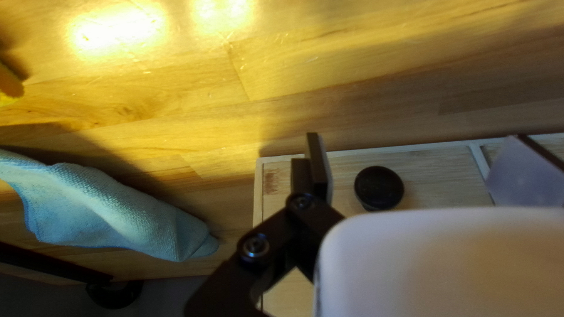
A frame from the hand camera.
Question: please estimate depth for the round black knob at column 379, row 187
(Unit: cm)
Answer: 19.5

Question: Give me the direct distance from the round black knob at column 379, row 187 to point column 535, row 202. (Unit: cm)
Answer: 8.3

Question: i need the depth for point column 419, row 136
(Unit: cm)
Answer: 23.3

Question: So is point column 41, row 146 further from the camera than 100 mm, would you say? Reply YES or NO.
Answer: YES

